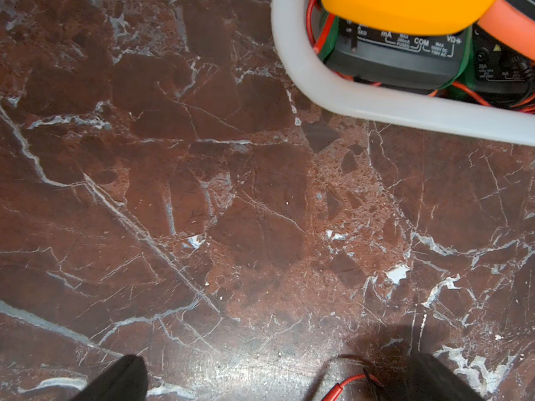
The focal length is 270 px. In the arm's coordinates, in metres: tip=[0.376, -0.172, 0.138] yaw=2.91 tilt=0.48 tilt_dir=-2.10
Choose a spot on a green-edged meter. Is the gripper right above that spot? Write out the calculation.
Green-edged meter: at (393, 58)
Spot straight below the gripper: (251, 278)
Offset right in the picture ≈ 0.065 m
Offset up in the picture ≈ 0.123 m
Picture right, in the arm's axes = (cos(yaw), sin(yaw)) = (cos(2.91), sin(2.91)) = (-0.973, 0.230)
Picture up, in the arm's axes = (-sin(yaw), cos(yaw)) = (-0.230, -0.973)
Move = offset right × picture right + offset up × picture up = 0.065 × (-0.973, 0.230) + 0.123 × (-0.230, -0.973) = (-0.092, -0.105) m
New position = tip + move = (0.376, -0.172) + (-0.092, -0.105) = (0.284, -0.277) m
Length of the move = √((-0.092)² + (-0.105)²) = 0.140 m
Lined up (within 0.02 m)? 0.140 ≥ 0.02, so no
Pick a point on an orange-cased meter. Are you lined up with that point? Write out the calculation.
Orange-cased meter: at (529, 34)
Spot straight below the gripper: (251, 278)
Offset right in the picture ≈ 0.158 m
Offset up in the picture ≈ 0.148 m
Picture right, in the arm's axes = (cos(yaw), sin(yaw)) = (cos(2.91), sin(2.91)) = (-0.973, 0.230)
Picture up, in the arm's axes = (-sin(yaw), cos(yaw)) = (-0.230, -0.973)
Move = offset right × picture right + offset up × picture up = 0.158 × (-0.973, 0.230) + 0.148 × (-0.230, -0.973) = (-0.188, -0.108) m
New position = tip + move = (0.376, -0.172) + (-0.188, -0.108) = (0.188, -0.280) m
Length of the move = √((-0.188)² + (-0.108)²) = 0.217 m
Lined up (within 0.02 m)? 0.217 ≥ 0.02, so no
